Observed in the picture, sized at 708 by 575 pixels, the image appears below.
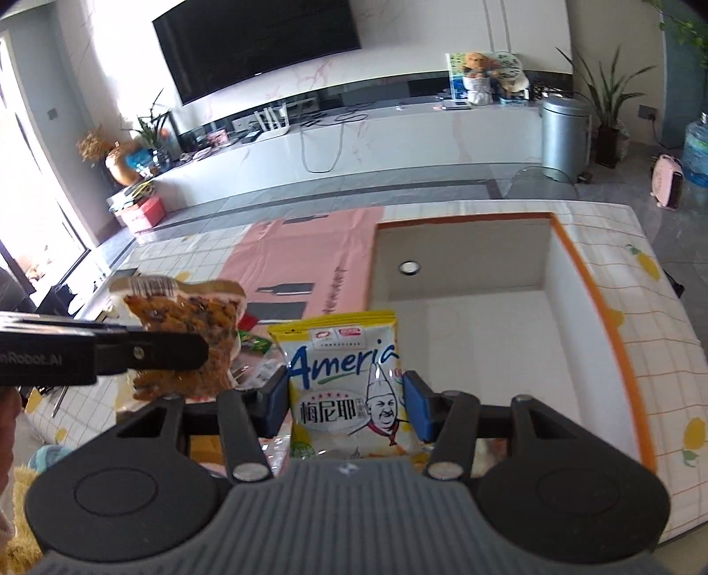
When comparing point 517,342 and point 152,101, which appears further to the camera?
point 152,101

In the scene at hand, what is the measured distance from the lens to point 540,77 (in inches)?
53.18

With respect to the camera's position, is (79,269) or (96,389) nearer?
(96,389)

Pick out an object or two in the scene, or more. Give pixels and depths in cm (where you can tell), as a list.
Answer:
- tiled tablecloth (642,274)
- steel bin (566,136): 119.4 cm
- orange box (588,301): 25.7 cm

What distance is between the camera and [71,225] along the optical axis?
2143 millimetres

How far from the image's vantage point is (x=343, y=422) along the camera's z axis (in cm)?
13.3

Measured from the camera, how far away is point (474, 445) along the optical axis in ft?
0.22

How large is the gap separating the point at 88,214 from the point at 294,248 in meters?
2.75

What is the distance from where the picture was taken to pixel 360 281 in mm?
494

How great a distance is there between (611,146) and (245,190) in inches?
89.87

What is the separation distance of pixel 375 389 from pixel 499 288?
0.34 metres

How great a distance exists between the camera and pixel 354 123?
1.59m

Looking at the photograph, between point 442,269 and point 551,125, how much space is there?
1.42 meters

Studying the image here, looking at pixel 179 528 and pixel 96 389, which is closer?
pixel 179 528

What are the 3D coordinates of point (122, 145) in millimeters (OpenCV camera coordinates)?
(-1755, -1178, 1919)

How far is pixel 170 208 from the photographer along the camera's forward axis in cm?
216.6

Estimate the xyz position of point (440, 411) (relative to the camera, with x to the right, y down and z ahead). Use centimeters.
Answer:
(2.9, 3.6, 10.0)

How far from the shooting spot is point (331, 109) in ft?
5.98
